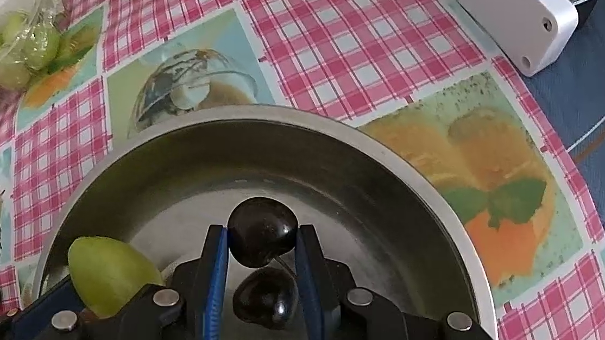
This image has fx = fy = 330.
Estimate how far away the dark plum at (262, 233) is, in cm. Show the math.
Actual size ~ 2.4 cm
Opposite edges: (243, 201), (276, 256)
Size in pixels = sqrt((276 - 243)**2 + (256 - 201)**2) = 64 px
Depth = focal length * actual size / size in pixels = 330 * 2.4 / 64 = 12.4 cm
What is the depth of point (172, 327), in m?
0.071
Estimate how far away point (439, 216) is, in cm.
10.7
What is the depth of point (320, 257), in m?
0.097
